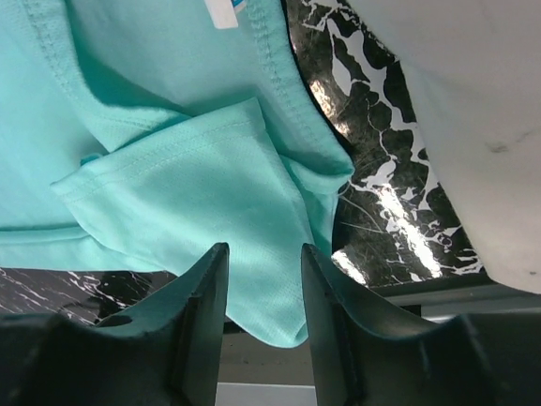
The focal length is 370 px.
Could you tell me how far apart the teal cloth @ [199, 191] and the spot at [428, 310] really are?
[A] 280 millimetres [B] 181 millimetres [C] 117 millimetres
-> B
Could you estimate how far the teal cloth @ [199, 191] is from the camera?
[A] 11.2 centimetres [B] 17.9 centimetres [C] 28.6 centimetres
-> B
